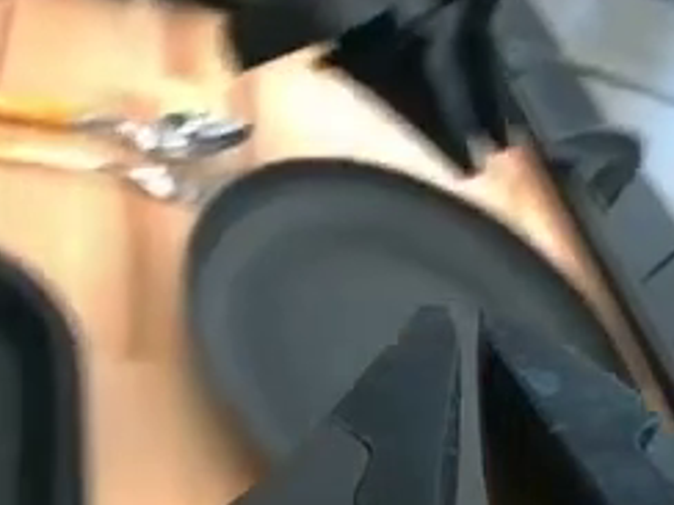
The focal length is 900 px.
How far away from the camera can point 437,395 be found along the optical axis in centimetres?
7.9

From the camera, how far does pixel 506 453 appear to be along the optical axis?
8.5cm

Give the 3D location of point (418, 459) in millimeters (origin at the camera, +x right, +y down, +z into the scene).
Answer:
(6, 15, 68)

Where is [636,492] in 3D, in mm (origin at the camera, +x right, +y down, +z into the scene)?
(21, 17, 62)

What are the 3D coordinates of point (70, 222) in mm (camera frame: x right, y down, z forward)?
(-128, -15, 441)

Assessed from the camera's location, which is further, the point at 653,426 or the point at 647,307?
the point at 647,307

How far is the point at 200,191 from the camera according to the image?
19.50 inches

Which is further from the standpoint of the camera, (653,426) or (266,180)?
(266,180)

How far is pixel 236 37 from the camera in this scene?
30.1cm

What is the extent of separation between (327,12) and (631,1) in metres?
4.119

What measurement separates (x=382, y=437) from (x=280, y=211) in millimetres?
406

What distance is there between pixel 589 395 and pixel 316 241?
0.407m

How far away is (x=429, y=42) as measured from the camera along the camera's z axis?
346mm

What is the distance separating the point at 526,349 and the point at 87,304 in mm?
343

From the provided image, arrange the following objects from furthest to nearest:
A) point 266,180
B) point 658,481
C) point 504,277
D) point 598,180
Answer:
point 598,180 → point 504,277 → point 266,180 → point 658,481

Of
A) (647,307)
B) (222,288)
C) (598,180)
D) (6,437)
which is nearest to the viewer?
(6,437)

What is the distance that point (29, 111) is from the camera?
47.7cm

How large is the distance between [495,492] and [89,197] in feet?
1.297

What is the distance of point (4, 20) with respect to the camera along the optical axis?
535 millimetres

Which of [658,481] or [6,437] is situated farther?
[6,437]

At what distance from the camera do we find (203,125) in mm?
531

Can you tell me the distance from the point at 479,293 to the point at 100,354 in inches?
8.69

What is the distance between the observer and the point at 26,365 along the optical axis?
0.363 metres
